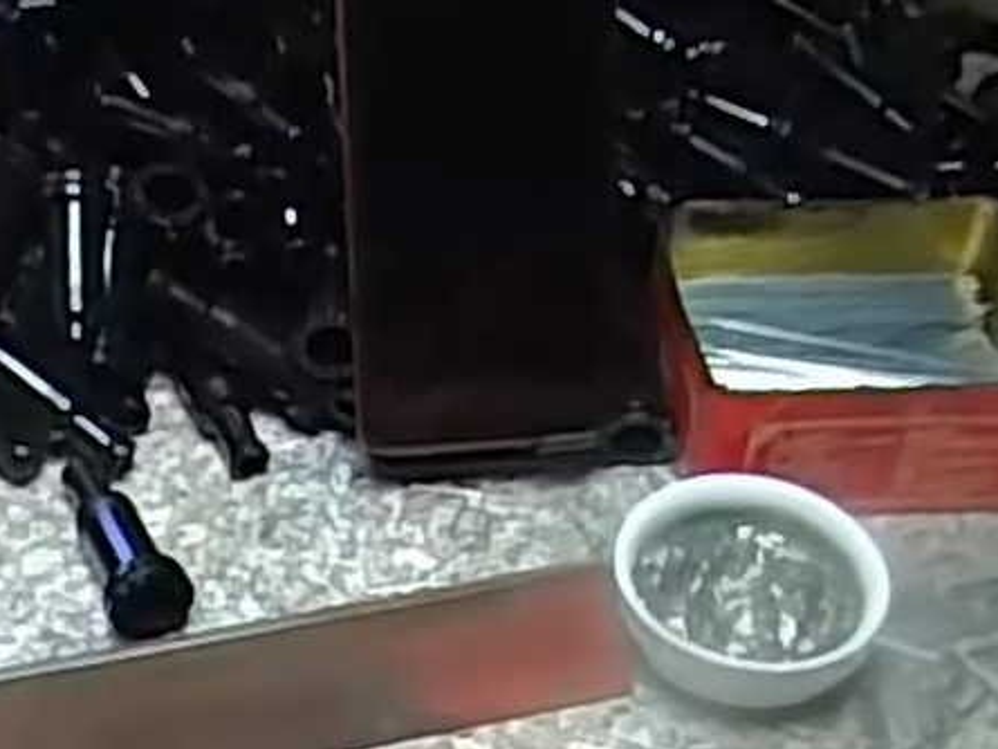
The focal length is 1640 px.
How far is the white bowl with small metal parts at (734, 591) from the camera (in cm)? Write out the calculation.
Edges: (613, 586), (891, 586)
Real span ≈ 7.6 cm
Span in the image = 891 − 613 = 278 px
Depth = focal length × real span ÷ span in the image = 1640 × 7.6 ÷ 278 = 44.8 cm
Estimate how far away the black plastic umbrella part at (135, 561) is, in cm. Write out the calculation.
Edges: (81, 457), (144, 641)
Real span ≈ 5.6 cm
Span in the image = √((144 − 81)² + (641 − 457)²) = 194 px
Depth = focal length × real span ÷ span in the image = 1640 × 5.6 ÷ 194 = 47.3 cm
